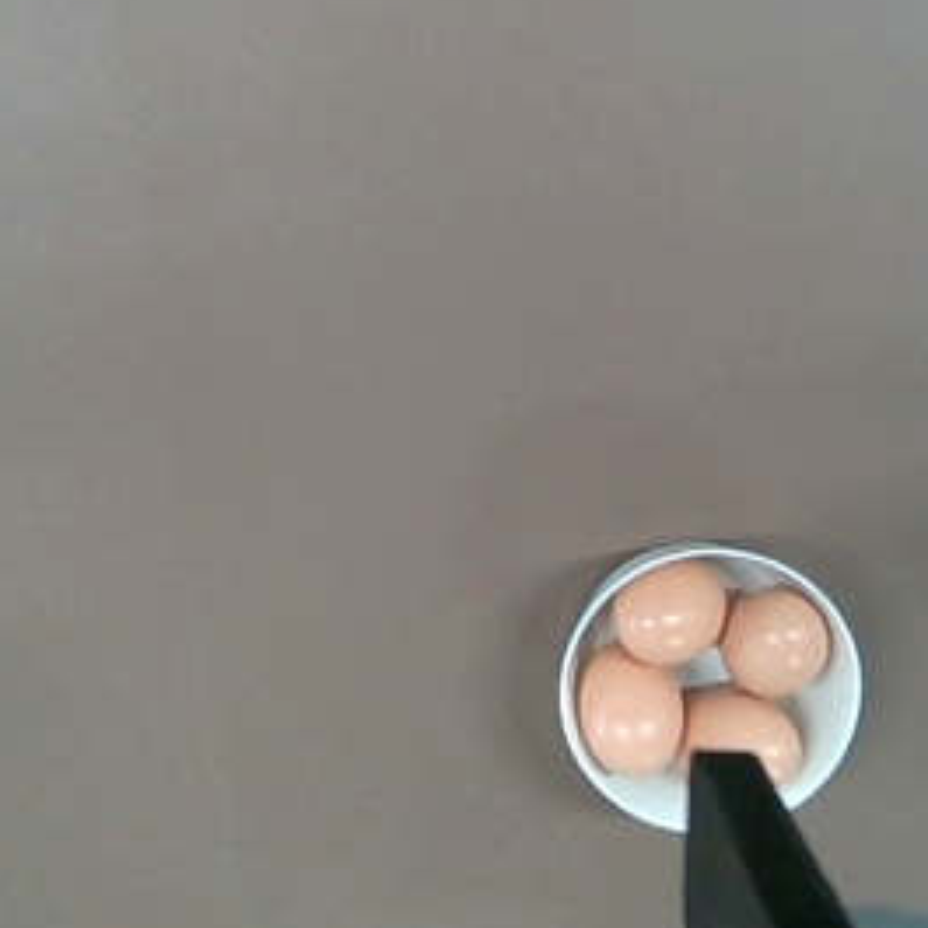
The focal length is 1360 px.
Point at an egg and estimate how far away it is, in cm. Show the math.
Pixel: (628, 702)
Edge pixels: (602, 767), (652, 667)
Apparent size = sqrt((652 - 602)^2 + (767 - 667)^2) = 112 px
Real size ≈ 4.4 cm
Depth = focal length * real size / apparent size = 1360 * 4.4 / 112 = 53.4 cm
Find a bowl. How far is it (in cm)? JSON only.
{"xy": [828, 709], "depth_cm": 54.0}
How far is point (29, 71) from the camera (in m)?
0.559
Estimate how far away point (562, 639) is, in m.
0.580
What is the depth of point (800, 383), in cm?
56.4
